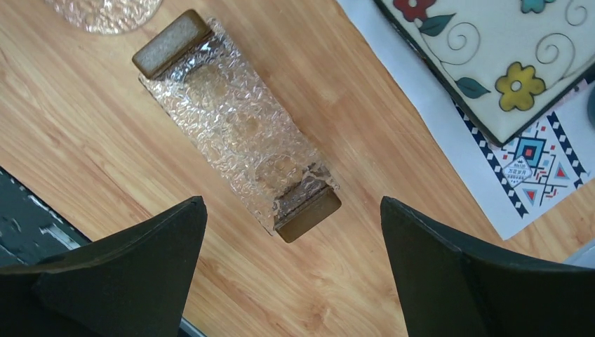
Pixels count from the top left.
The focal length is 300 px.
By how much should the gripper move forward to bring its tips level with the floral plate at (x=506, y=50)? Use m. 0.199
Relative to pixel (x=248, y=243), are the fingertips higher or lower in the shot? higher
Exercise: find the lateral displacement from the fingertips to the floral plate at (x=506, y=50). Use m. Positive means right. +0.217
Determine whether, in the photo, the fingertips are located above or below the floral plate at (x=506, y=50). below
